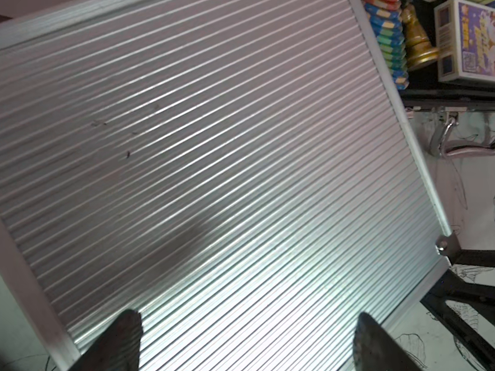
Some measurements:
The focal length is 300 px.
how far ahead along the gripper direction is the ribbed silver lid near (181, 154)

5.8 centimeters

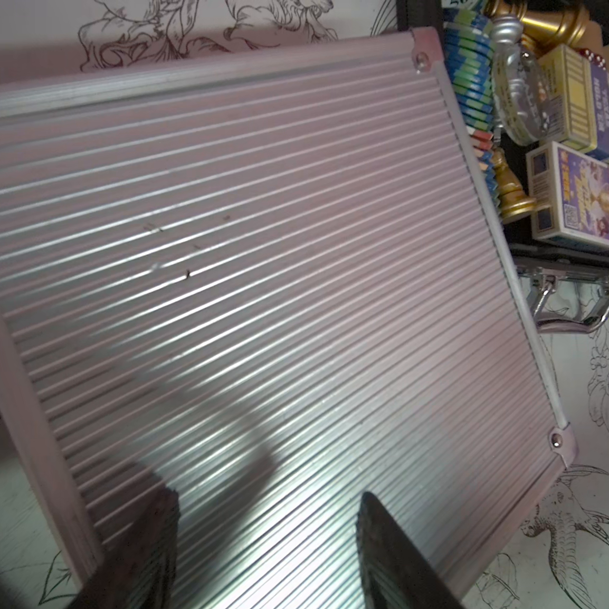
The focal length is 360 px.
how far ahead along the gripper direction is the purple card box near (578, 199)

18.7 centimeters

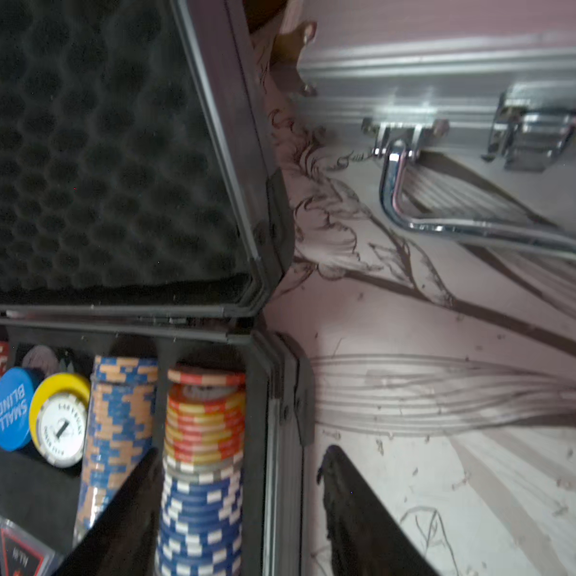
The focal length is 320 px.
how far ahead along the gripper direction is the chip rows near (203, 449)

2.7 centimeters

